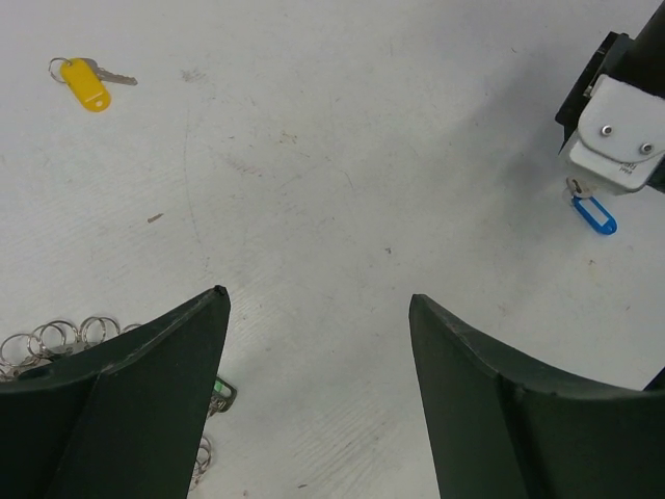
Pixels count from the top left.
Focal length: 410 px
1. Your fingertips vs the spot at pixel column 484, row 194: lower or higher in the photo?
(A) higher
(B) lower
B
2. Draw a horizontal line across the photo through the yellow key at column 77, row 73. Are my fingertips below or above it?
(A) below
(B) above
A
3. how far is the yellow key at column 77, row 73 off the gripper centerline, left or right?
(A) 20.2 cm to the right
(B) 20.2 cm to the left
B
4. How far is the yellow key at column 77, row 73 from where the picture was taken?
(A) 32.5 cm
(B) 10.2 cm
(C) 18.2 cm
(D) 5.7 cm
A
